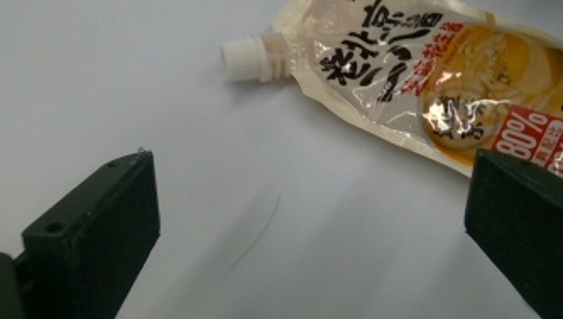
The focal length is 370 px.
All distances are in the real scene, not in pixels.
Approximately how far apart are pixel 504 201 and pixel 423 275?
0.159ft

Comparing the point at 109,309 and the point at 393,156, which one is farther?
the point at 393,156

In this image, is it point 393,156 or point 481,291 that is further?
point 393,156

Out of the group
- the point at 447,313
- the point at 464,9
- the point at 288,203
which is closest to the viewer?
the point at 447,313

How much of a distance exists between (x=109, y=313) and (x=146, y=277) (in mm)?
58

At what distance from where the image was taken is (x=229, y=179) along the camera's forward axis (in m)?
0.14

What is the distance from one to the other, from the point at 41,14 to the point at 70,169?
114 mm

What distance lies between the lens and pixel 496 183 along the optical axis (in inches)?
3.37

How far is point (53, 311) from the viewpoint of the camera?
0.06m

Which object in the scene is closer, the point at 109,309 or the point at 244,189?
the point at 109,309

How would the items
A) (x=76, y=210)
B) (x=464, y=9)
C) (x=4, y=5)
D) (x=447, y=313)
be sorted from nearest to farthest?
1. (x=76, y=210)
2. (x=447, y=313)
3. (x=464, y=9)
4. (x=4, y=5)

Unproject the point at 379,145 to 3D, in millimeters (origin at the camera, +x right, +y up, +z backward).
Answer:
(39, 5, -147)

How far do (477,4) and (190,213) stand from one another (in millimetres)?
171

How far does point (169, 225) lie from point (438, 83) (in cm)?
11.6

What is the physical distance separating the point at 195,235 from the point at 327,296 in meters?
0.05

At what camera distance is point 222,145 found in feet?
0.50

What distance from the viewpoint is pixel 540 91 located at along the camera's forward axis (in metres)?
0.14

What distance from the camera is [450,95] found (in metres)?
0.14

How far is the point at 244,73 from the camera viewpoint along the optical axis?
6.17 inches

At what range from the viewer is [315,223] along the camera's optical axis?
0.436 ft

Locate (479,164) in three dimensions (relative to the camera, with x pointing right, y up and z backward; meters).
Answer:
(0.048, -0.001, -0.091)

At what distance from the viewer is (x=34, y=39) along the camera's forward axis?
0.19 m

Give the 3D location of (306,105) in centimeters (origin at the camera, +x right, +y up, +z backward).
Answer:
(1.1, 2.4, -15.9)
